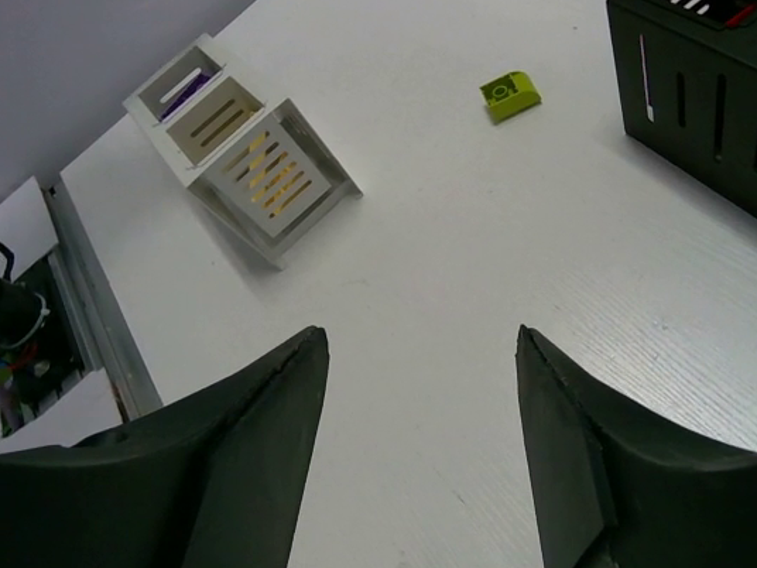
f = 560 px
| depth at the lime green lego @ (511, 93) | 516mm |
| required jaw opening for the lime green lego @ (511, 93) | 44mm |
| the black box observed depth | 300mm |
